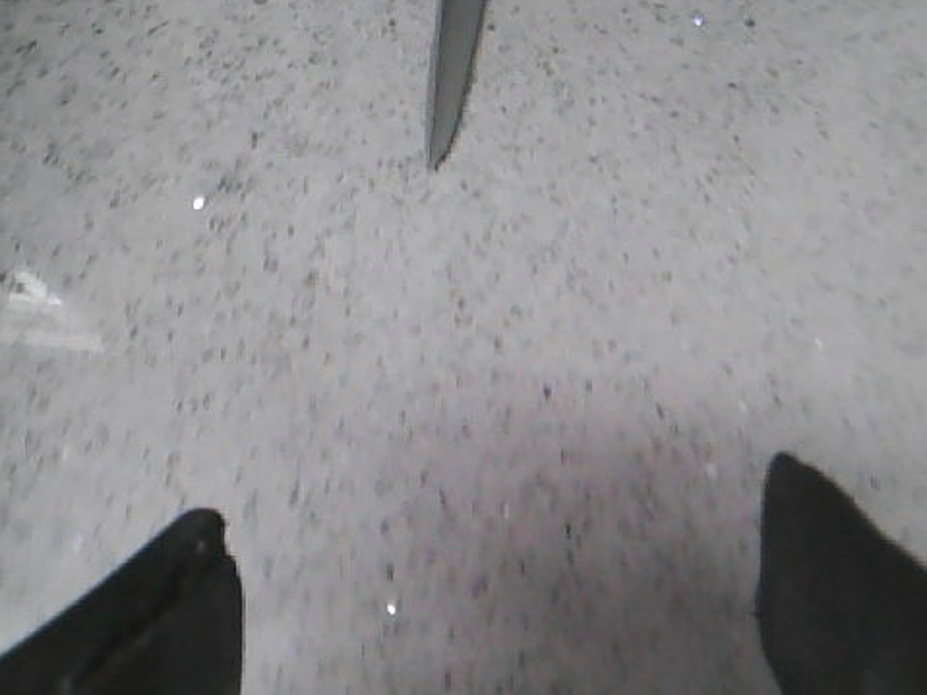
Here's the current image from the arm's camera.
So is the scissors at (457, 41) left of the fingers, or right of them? left
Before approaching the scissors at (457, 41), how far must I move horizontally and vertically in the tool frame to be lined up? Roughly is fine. left: 1 cm; up: 5 cm
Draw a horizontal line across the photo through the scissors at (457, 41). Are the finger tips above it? no
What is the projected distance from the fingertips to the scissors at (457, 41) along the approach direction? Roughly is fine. 20 cm
